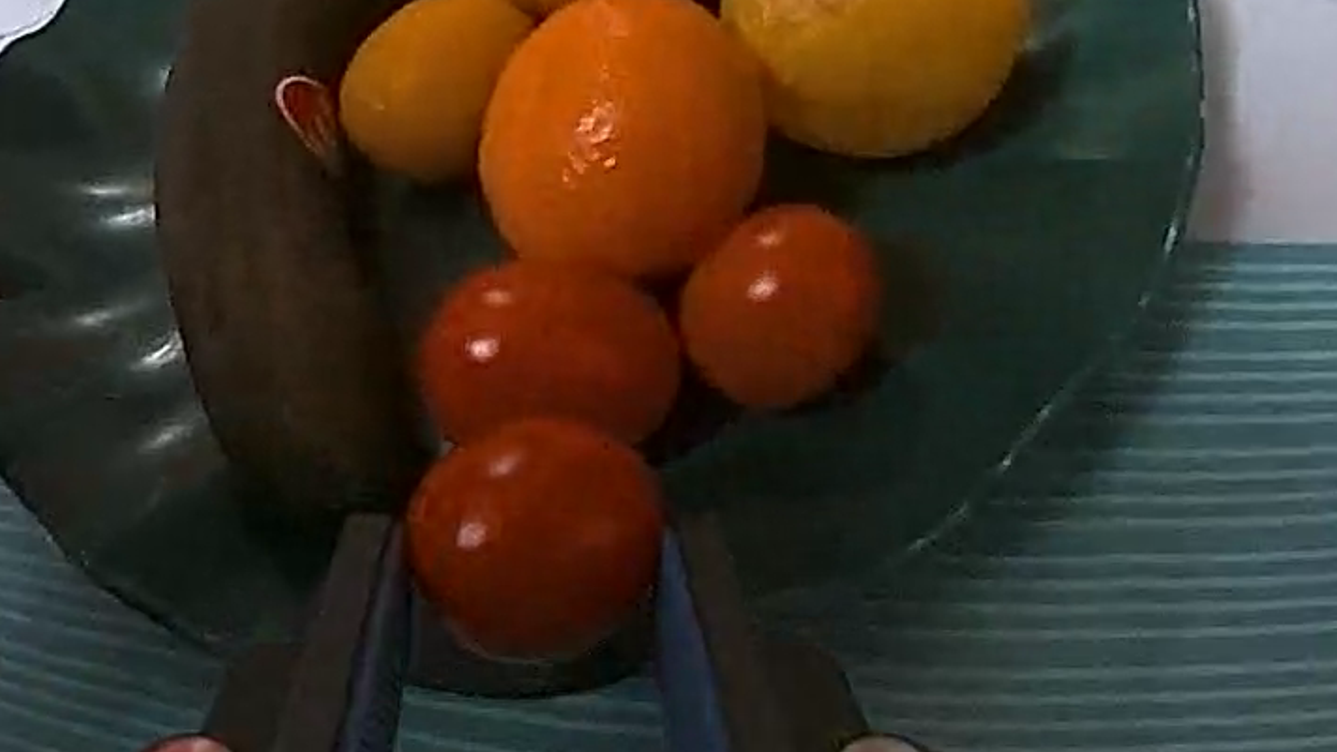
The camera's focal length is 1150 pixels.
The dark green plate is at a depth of 0.161 meters.
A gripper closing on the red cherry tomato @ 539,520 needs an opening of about 0.027 meters.
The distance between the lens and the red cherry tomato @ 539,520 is 0.112 meters.
